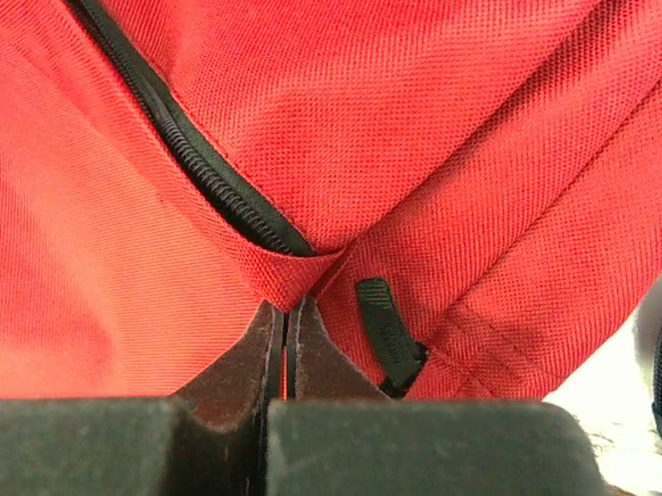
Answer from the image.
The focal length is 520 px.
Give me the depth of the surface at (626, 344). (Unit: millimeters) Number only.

187

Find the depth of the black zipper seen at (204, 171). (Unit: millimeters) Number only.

130

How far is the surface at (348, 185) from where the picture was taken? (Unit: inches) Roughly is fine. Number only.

5

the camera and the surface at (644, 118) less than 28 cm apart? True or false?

True

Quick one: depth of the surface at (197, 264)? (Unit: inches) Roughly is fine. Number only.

7

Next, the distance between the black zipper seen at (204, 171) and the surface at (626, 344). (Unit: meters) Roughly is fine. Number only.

0.16

